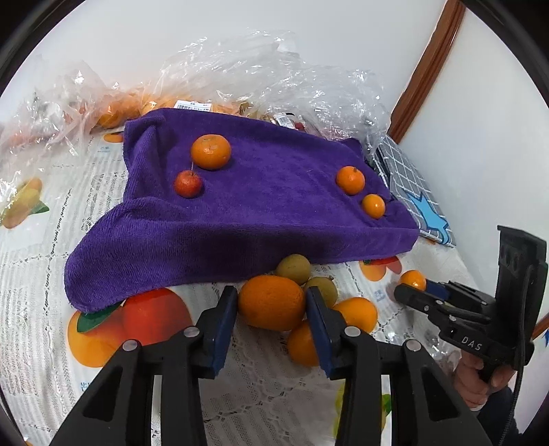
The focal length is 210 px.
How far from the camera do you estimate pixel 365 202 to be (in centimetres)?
26.0

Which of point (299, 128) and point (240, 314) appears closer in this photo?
point (240, 314)

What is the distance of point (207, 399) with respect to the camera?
8.5cm

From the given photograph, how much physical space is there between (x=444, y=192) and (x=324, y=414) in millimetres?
690

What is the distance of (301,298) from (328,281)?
38mm

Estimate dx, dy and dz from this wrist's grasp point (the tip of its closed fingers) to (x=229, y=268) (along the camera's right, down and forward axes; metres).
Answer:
(-0.027, -0.016, 0.002)

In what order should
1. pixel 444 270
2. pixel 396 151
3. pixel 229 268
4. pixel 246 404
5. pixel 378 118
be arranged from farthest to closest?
pixel 396 151
pixel 378 118
pixel 444 270
pixel 229 268
pixel 246 404

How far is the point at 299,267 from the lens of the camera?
0.142 meters

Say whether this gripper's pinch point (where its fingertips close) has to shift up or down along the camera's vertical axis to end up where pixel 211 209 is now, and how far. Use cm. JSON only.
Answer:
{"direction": "up", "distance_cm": 5.9}

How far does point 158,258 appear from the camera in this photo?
106 millimetres

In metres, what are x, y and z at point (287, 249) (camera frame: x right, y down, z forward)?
(0.011, 0.008, 0.147)

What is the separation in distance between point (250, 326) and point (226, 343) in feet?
0.139

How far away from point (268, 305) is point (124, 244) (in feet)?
0.275

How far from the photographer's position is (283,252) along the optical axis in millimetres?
148

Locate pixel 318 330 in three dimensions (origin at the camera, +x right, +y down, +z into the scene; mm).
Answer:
(21, 41, 86)

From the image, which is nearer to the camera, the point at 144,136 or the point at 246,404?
the point at 246,404

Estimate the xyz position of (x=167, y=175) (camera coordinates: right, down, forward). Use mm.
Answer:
(-99, -59, 178)

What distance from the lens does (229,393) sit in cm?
9.2

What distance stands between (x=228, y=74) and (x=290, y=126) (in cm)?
14.8

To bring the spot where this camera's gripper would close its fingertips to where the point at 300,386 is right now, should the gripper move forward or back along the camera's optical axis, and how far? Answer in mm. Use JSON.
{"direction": "back", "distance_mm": 24}

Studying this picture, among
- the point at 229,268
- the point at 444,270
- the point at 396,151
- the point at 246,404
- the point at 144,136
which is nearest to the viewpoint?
the point at 246,404

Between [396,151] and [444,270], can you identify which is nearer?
[444,270]

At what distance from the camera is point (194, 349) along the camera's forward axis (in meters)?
0.071

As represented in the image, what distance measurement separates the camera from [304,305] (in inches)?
4.47

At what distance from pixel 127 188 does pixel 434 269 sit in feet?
1.336

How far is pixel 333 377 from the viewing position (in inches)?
2.60

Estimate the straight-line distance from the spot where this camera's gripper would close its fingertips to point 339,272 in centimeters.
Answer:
8.3
